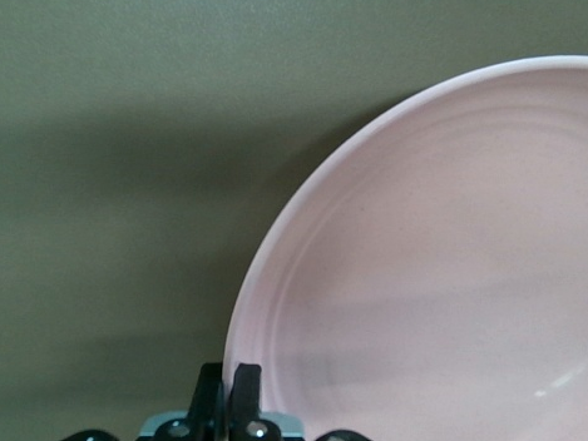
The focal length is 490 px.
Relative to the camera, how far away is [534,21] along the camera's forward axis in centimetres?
15.6

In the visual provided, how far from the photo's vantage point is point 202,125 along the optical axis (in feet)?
0.495

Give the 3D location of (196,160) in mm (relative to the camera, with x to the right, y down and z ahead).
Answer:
(-32, -19, 154)

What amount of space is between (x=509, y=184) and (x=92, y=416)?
16.9 centimetres

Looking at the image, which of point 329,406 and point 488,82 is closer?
point 488,82

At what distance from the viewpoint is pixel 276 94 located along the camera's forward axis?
0.151 m

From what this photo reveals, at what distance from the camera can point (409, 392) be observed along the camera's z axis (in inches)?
7.14

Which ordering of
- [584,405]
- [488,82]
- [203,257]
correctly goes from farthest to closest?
[584,405], [203,257], [488,82]

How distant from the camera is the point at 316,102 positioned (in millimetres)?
154

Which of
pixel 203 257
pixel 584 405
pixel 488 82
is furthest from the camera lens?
pixel 584 405

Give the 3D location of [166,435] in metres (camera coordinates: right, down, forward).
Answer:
(-0.031, 0.052, 0.116)

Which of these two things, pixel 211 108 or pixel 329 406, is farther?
pixel 329 406

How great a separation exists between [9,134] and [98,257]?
1.88 inches

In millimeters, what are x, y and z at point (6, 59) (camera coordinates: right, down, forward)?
(-85, -48, 137)

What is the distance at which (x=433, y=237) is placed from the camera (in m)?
0.163

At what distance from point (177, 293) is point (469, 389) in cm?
11.2

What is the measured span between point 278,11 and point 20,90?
8.2 centimetres

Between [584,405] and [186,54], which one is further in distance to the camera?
[584,405]

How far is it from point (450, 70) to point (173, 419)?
0.132 m

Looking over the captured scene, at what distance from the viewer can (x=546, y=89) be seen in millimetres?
145

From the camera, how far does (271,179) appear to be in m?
0.159

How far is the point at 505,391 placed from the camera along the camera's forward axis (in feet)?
0.611

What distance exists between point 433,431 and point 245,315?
9.0 cm
